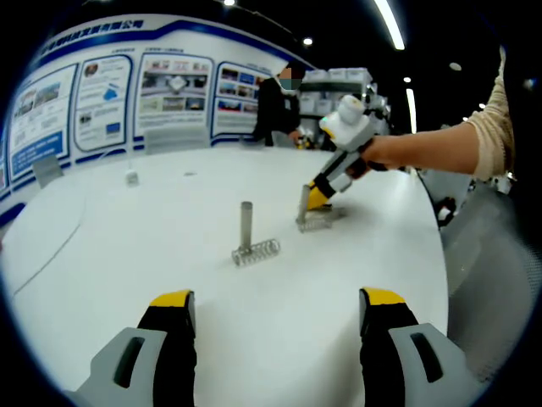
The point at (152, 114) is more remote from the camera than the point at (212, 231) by 1237 millimetres.
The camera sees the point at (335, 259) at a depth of 194 millimetres.
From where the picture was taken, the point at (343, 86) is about 2031 millimetres away.
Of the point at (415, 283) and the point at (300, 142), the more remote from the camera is the point at (300, 142).
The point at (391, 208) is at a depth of 382 millimetres.
